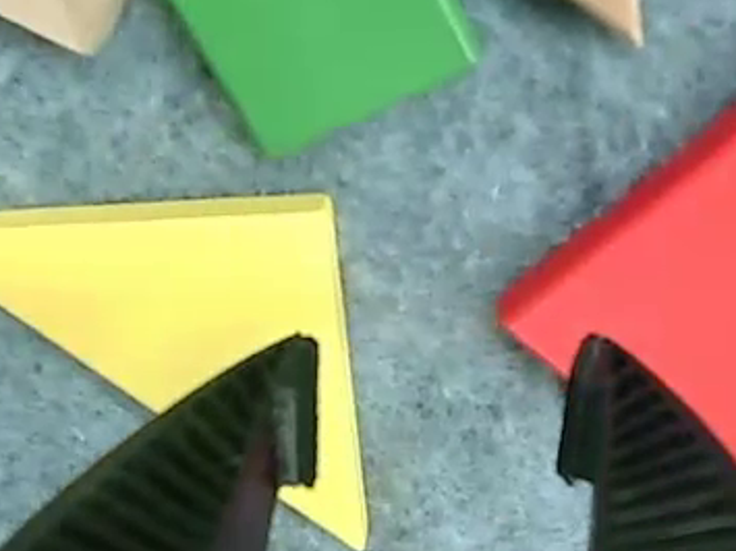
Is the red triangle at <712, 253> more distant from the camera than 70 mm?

Yes

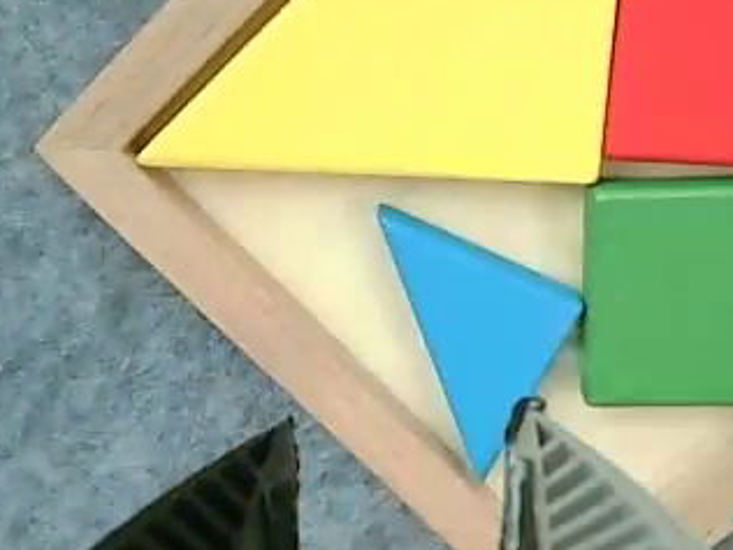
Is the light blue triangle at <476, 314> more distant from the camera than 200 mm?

No

